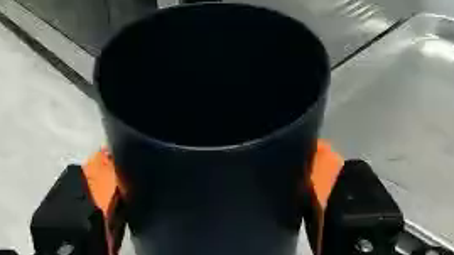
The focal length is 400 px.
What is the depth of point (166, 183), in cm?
11.2
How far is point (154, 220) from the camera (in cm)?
12.6
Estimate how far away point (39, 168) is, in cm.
33.1
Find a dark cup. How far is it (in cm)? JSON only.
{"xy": [213, 90], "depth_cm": 17.1}
